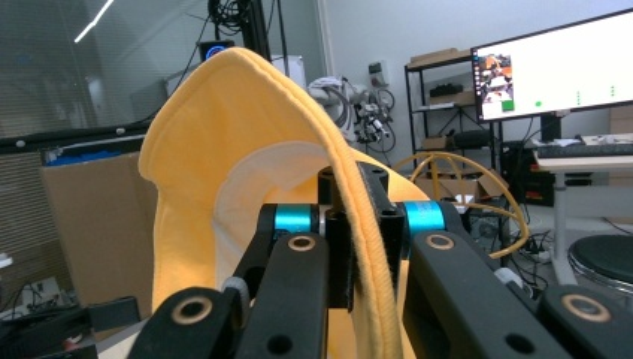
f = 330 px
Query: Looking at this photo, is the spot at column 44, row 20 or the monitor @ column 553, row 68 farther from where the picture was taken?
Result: The spot at column 44, row 20
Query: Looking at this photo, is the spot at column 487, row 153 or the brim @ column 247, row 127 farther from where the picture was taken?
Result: The spot at column 487, row 153
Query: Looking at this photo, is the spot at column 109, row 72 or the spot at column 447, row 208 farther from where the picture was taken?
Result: The spot at column 109, row 72
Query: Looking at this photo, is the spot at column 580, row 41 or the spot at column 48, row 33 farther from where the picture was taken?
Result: The spot at column 48, row 33
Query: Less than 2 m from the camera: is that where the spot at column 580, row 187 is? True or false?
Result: True
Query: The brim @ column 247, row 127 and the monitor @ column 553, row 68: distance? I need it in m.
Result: 1.64 m
